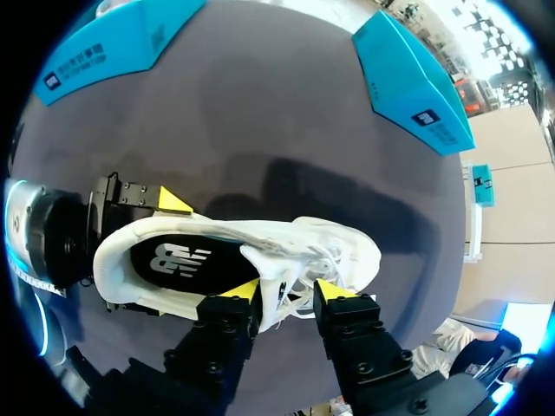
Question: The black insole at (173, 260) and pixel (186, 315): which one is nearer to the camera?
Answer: pixel (186, 315)

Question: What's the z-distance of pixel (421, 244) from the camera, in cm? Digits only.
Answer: 34.0

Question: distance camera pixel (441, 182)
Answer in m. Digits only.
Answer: 0.401

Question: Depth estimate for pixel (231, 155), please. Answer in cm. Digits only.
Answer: 20.1

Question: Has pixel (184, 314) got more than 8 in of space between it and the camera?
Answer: no

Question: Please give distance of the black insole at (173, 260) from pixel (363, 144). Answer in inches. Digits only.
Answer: 12.4

